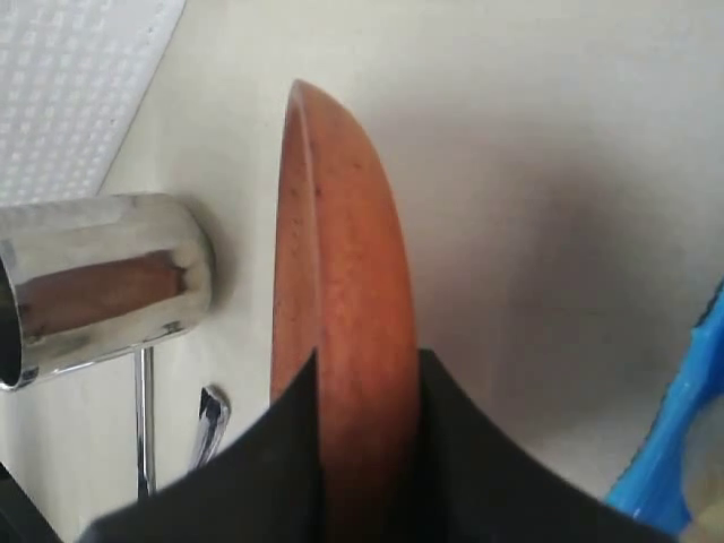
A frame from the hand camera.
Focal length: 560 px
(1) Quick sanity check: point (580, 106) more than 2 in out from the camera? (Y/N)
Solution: Y
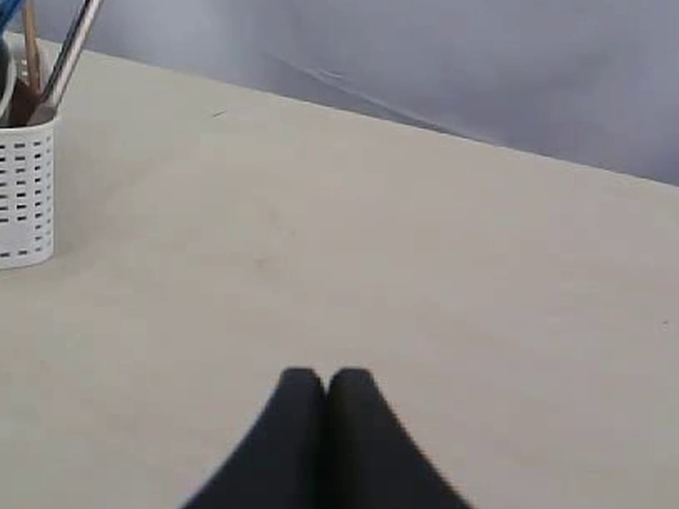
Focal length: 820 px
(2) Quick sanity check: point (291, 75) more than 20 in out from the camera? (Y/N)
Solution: Y
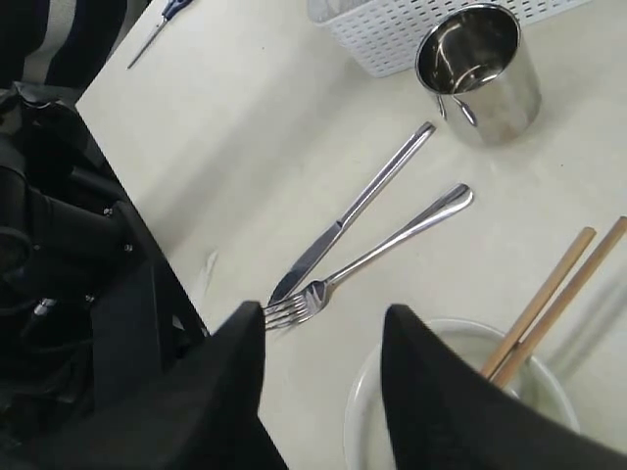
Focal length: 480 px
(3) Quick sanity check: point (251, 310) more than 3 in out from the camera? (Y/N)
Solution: Y
